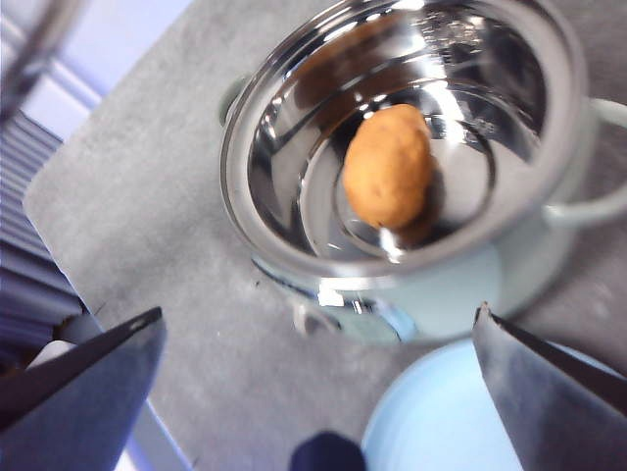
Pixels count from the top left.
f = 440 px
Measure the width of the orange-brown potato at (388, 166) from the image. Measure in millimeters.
64 millimeters.
